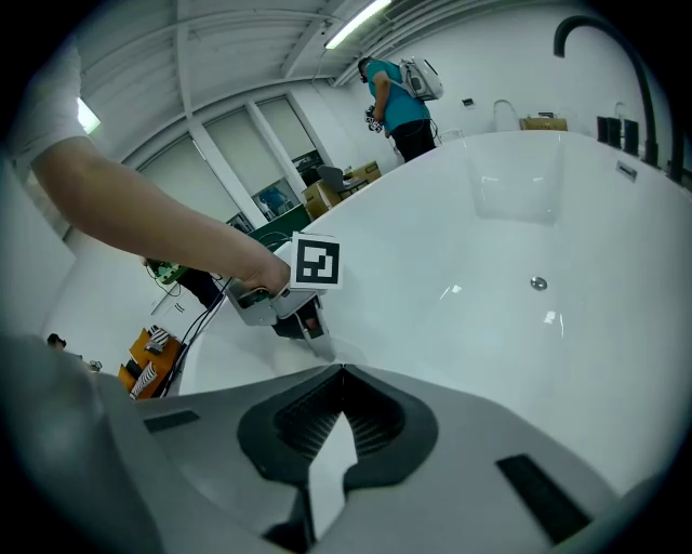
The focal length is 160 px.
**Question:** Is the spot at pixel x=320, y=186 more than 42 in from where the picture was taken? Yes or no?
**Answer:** yes

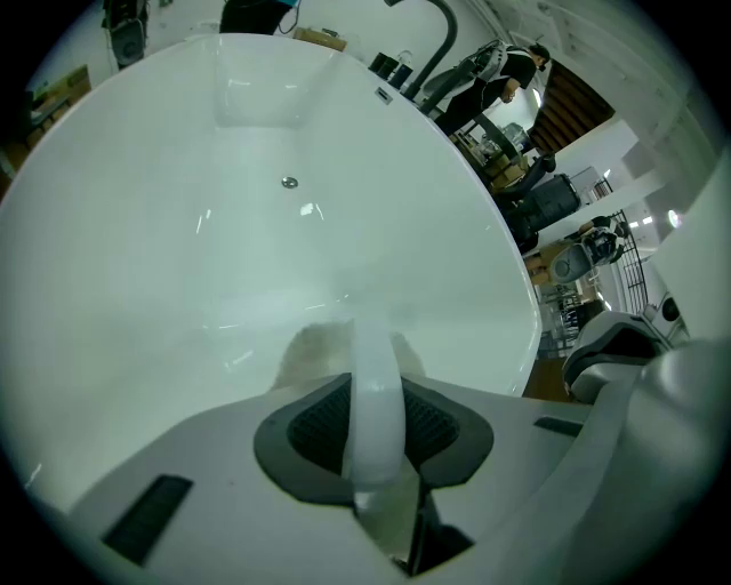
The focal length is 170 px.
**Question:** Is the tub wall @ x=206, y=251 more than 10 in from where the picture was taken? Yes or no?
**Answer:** yes

